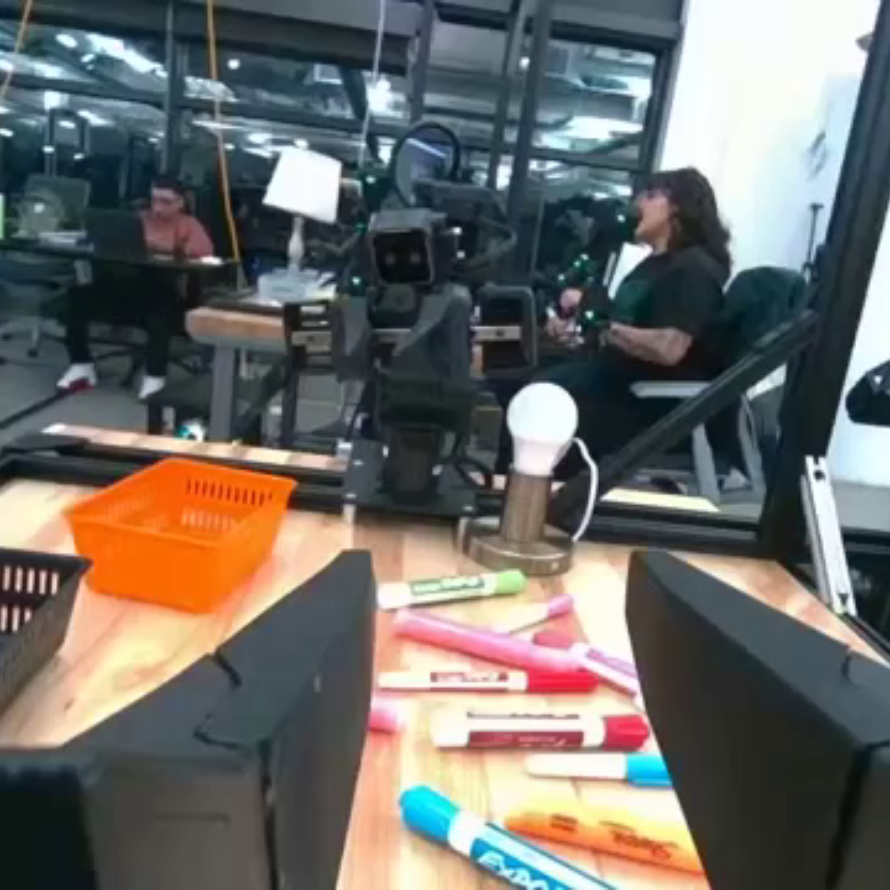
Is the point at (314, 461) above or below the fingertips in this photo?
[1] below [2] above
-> [2] above
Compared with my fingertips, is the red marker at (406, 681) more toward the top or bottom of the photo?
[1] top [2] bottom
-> [2] bottom
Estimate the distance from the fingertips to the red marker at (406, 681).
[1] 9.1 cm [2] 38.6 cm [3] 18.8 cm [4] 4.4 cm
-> [2] 38.6 cm
